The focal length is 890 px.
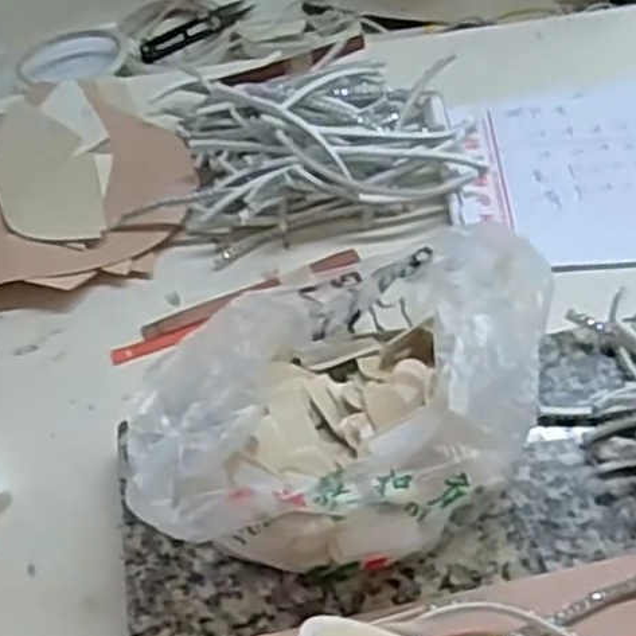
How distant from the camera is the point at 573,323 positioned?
450 mm

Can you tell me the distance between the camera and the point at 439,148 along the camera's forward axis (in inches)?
21.14

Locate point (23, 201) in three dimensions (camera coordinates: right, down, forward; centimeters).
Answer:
(-18.6, -7.4, 56.1)

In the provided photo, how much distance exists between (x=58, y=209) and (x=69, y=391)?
0.134m

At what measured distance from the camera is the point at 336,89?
569mm

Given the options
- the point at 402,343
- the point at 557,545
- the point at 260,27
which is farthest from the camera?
the point at 260,27

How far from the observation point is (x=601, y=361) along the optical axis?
0.436 meters

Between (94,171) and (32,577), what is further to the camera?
(94,171)

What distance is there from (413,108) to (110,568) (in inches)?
13.81

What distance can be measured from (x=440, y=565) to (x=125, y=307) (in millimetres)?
238

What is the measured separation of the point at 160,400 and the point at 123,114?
10.97 inches

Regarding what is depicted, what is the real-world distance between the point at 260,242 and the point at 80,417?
15.1 cm

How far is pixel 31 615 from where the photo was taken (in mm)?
397

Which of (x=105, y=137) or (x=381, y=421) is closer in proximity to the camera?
(x=381, y=421)

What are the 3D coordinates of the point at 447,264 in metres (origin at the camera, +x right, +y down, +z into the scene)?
(0.060, -0.025, 0.414)

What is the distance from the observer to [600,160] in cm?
55.9

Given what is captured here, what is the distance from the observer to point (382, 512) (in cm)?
36.1

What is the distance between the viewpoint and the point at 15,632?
393 millimetres

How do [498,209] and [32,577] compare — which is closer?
[32,577]

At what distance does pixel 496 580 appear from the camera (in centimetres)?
37.0

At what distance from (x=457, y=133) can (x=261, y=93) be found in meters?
0.127

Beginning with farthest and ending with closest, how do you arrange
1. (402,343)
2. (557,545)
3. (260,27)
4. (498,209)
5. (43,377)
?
(260,27) → (498,209) → (43,377) → (402,343) → (557,545)

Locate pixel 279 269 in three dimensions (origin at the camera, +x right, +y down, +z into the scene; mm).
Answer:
(-23, -28, 522)
